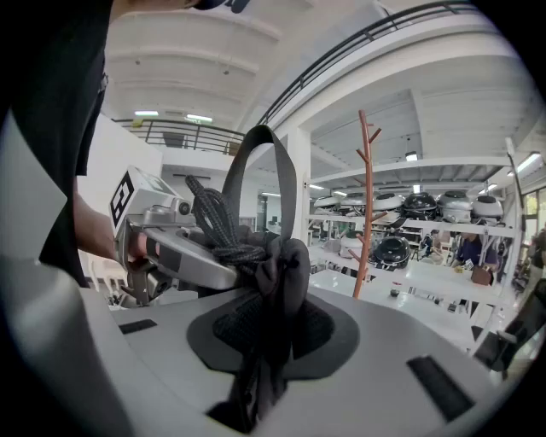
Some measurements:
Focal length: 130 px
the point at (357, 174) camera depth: 3.6ft
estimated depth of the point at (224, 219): 0.3ft
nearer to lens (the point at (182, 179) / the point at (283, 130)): the point at (283, 130)
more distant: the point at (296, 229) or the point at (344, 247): the point at (296, 229)
